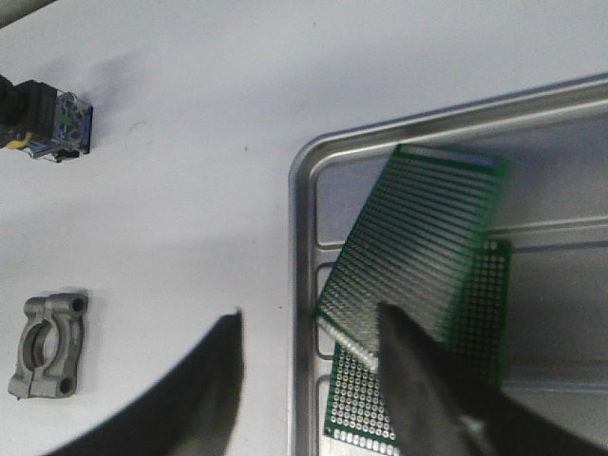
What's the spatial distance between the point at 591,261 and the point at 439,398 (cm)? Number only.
11.3
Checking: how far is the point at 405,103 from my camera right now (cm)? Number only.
20.2
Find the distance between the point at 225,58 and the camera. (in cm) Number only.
25.6
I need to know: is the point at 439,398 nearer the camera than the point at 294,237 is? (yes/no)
yes
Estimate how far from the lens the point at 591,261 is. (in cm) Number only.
15.8
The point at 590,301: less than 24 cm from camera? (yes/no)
yes
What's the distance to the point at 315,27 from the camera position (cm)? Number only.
23.3
